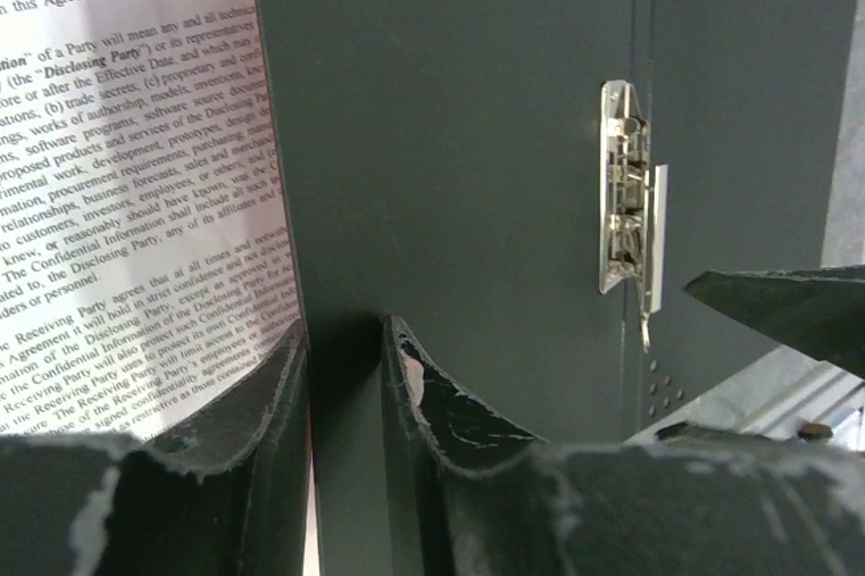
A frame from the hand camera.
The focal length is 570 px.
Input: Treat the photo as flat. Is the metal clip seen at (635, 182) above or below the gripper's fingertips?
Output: Above.
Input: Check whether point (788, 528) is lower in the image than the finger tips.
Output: Yes.
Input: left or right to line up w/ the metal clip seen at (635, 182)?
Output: Right.
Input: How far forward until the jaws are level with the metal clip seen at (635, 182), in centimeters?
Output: 10.3cm.
